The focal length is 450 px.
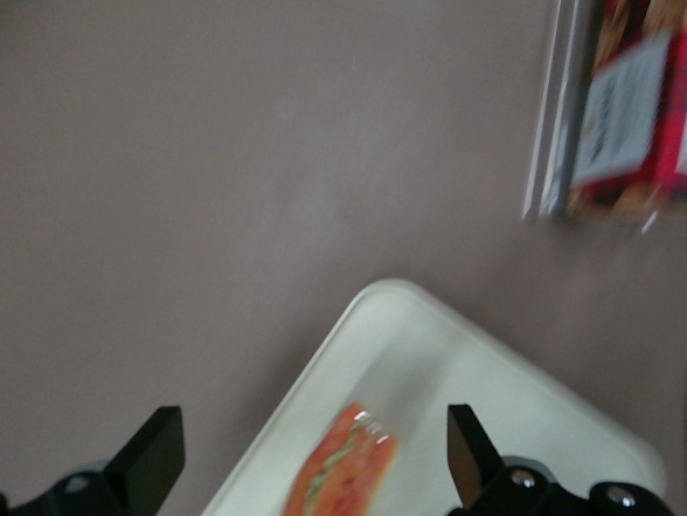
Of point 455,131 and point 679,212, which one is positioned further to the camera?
point 455,131

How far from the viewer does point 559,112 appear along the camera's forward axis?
1.098ft

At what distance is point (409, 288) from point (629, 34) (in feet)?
0.703

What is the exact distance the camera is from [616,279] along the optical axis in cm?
33.7

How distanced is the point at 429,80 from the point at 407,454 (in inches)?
11.09

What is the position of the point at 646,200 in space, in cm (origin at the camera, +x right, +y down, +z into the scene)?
(15.9, -3.0, 23.2)

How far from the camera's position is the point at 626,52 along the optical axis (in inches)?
10.69

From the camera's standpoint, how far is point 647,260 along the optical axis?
1.105 feet

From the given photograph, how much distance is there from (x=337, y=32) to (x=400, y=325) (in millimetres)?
227

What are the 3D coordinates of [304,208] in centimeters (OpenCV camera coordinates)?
(-2.9, -3.7, 33.9)

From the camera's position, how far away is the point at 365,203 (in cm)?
33.8

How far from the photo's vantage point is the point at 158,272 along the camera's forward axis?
13.35 inches

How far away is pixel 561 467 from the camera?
0.334m

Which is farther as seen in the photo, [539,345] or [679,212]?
[539,345]

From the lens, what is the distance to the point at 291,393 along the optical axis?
0.336 metres

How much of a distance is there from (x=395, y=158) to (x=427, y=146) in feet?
0.084

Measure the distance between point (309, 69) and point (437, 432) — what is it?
0.948ft

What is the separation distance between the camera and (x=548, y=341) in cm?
33.7

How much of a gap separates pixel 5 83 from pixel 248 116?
0.187 metres

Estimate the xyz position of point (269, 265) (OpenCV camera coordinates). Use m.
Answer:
(-0.056, 0.005, 0.339)

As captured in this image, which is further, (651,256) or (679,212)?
(651,256)
